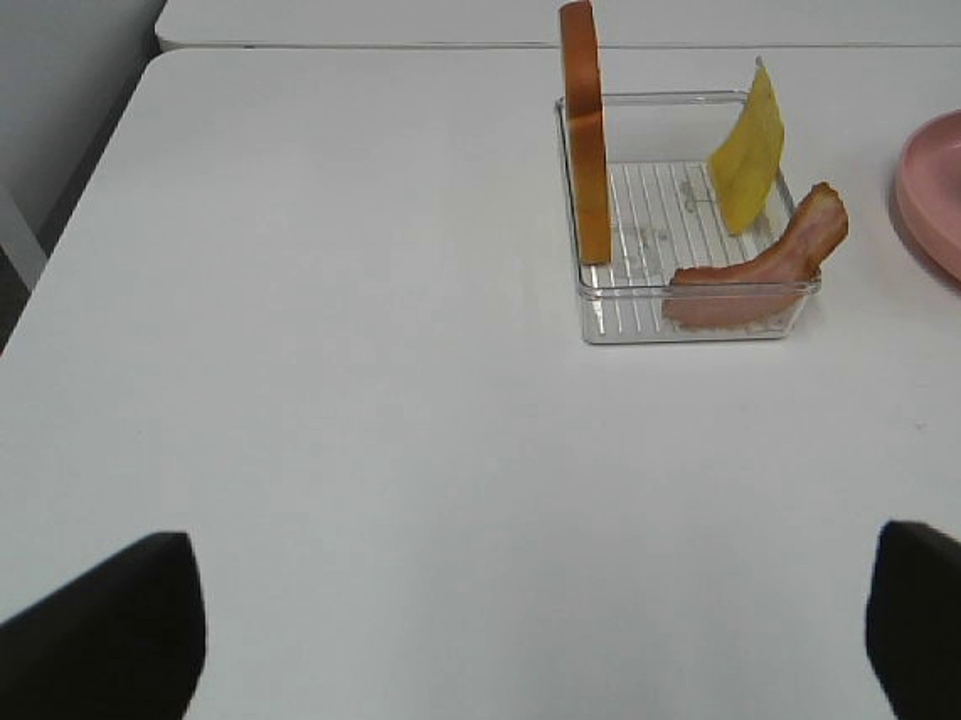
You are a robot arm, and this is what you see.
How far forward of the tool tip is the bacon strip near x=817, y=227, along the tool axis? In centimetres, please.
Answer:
34.4
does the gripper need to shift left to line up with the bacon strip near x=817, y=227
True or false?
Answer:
false
